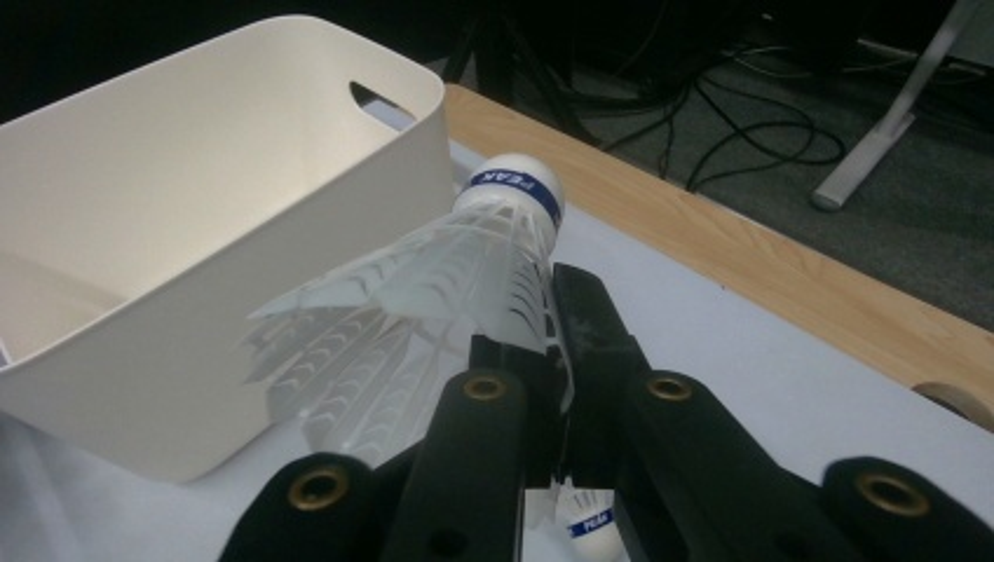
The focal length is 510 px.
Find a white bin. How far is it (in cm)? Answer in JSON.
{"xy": [209, 179], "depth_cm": 38.1}
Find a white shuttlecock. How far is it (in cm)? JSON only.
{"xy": [584, 509], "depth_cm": 25.2}
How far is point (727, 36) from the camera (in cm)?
174.9
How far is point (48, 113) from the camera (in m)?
0.291
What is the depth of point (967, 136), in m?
1.429
